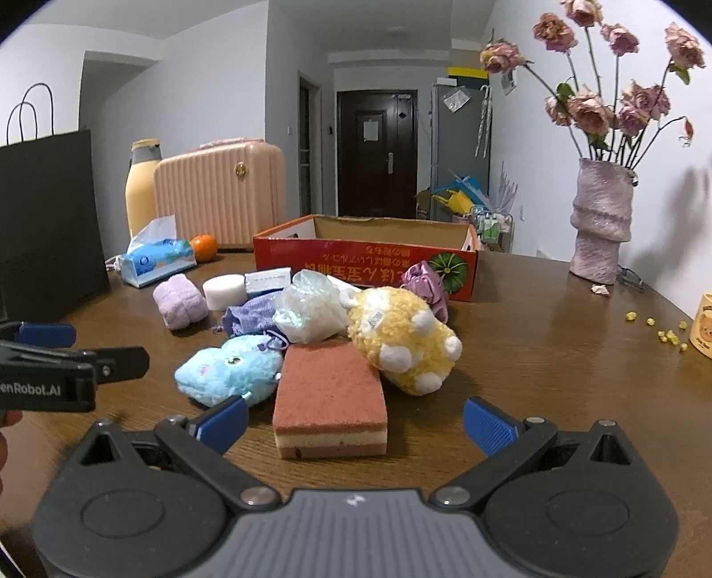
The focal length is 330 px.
Drawing a vertical line through the purple towel roll, how many of the red-brown sponge and the purple towel roll lie strictly to its right in the picture: none or one? Answer: One.
After a 90-degree clockwise rotation of the image, is the purple towel roll positioned below or above the red-brown sponge? Answer: Above.
Scanning the photo from top to bottom, do you reach the red-brown sponge after the purple towel roll? Answer: Yes.
Would the blue plush seen at (x=228, y=371) be left of centre in a horizontally flipped copy of this image? Answer: No.
Moving straight at a fixed speed, which of the blue plush seen at (x=228, y=371) or the purple towel roll would take the camera fewer seconds to touch? Answer: The blue plush.
